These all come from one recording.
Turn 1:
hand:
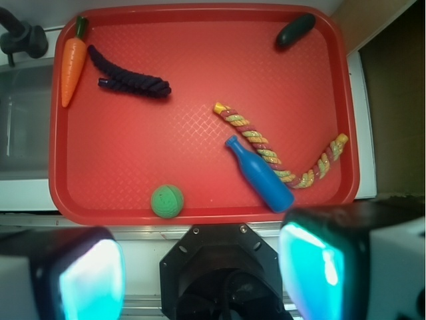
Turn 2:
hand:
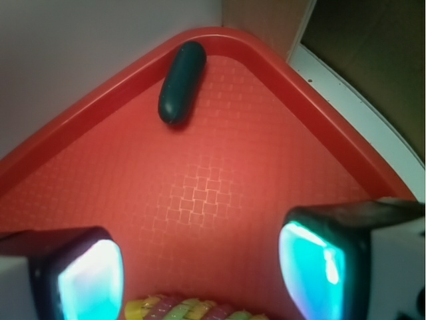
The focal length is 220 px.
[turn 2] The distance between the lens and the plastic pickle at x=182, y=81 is 6.2 inches.
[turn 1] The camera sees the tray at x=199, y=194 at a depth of 11.6 inches.
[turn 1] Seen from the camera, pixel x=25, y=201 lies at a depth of 11.5 inches.
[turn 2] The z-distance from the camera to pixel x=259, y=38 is 6.6 inches.
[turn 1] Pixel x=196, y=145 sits 11.7 inches from the camera.
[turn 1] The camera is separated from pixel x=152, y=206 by 10.6 inches.
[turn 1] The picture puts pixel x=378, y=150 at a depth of 11.8 inches.
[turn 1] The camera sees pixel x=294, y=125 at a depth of 11.9 inches.
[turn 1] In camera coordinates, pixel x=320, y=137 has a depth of 11.9 inches.
